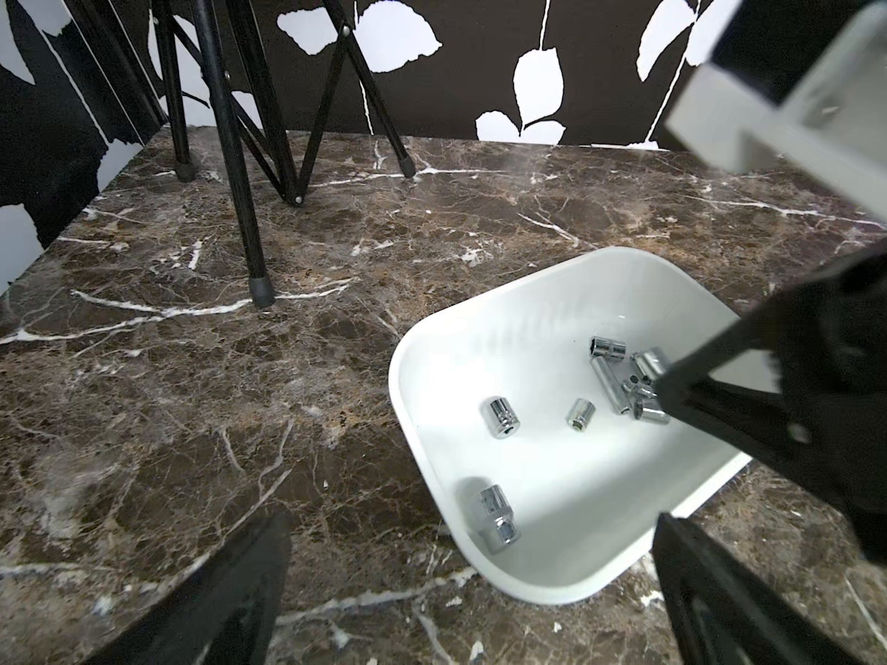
hey, is the gripper to the right of the long thin socket near (601,368) right now? (Y/N) Answer: N.
To place the chrome socket near (582,409) at the horizontal centre of the image, should we move it left or right? Answer: left
